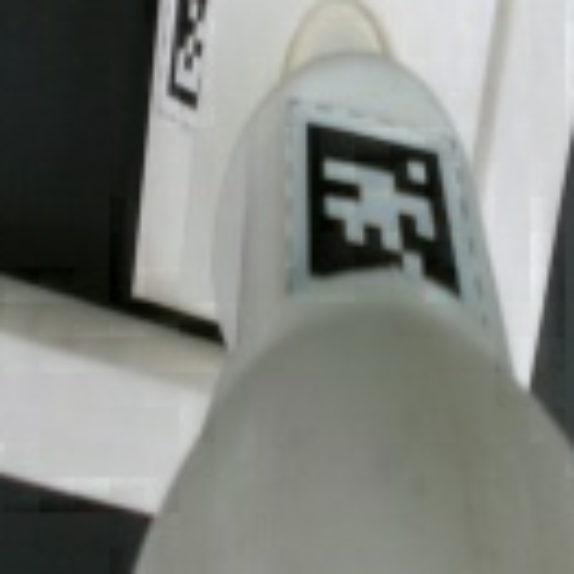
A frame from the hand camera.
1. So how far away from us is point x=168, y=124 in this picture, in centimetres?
18.3 cm.
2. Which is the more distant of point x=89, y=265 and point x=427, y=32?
Point x=89, y=265.
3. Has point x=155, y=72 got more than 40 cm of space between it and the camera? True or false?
False.
